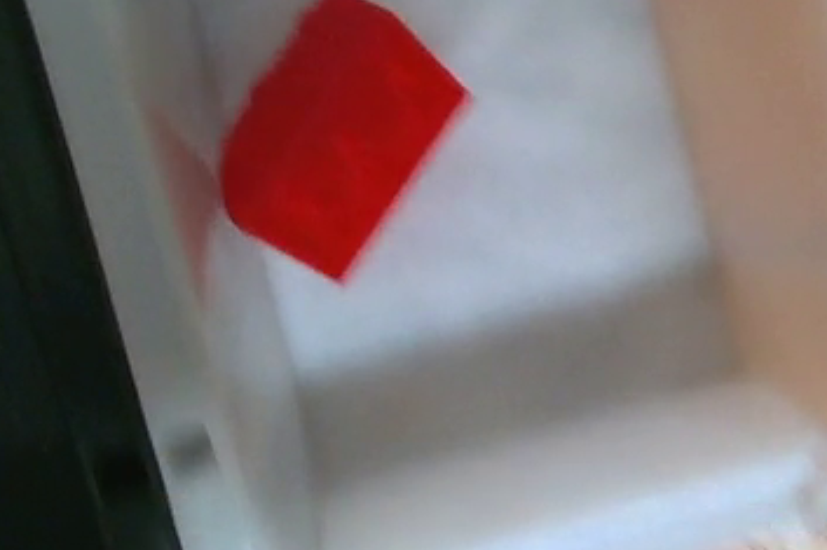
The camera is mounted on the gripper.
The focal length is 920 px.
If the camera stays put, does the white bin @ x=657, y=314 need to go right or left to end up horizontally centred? left
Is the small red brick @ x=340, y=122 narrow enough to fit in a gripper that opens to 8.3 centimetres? yep
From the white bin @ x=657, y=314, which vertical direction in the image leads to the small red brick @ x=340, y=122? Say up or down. up
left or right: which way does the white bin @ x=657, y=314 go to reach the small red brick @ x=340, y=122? left
